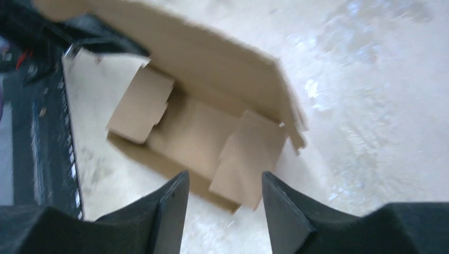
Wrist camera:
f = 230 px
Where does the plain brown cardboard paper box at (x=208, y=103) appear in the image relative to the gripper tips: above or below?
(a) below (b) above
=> (b)
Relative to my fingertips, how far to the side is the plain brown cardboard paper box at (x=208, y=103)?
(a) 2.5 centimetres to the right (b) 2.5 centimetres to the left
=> (b)
